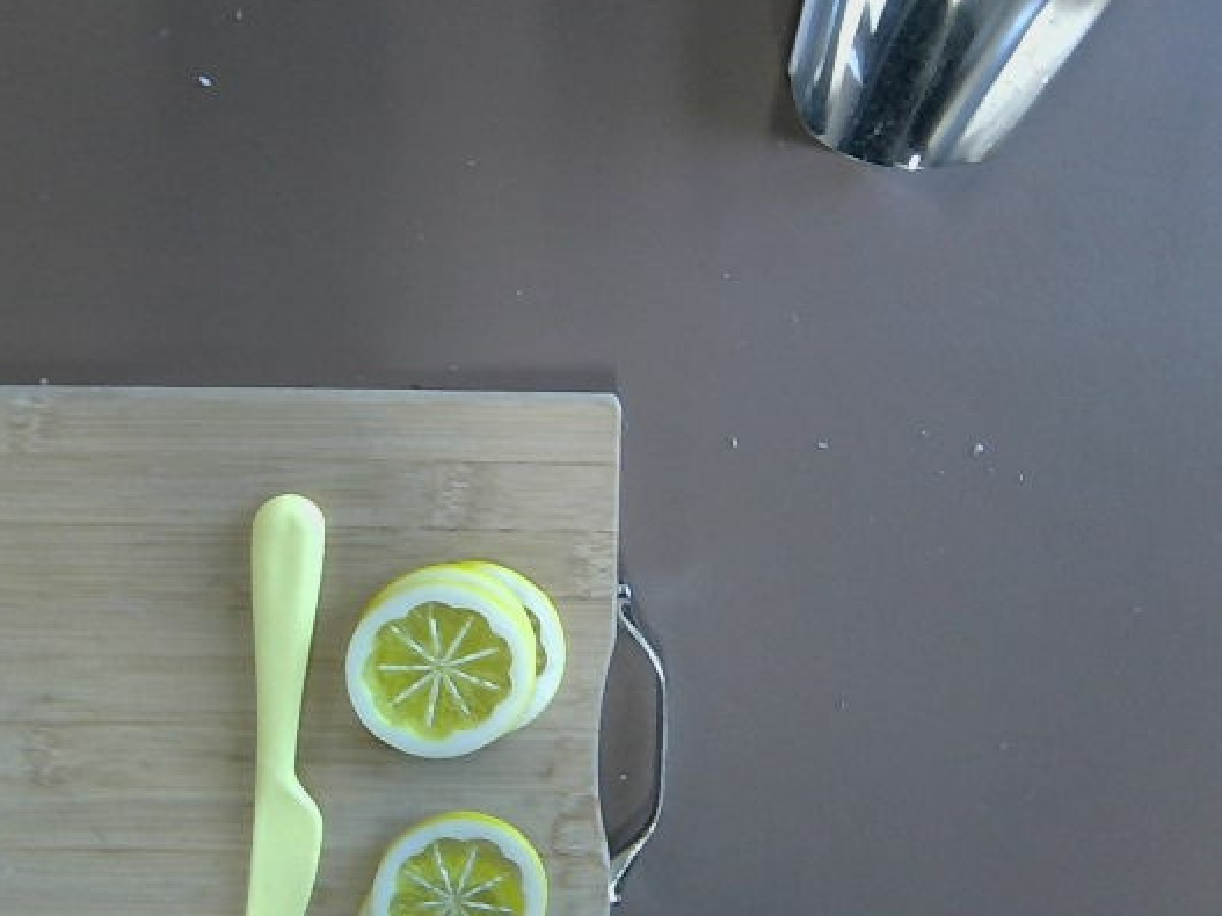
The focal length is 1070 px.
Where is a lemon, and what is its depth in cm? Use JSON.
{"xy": [460, 863], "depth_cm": 35.0}
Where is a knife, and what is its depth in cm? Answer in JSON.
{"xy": [291, 522], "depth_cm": 33.3}
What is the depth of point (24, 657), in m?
0.346
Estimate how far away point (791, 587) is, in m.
0.364
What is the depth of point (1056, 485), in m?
0.361
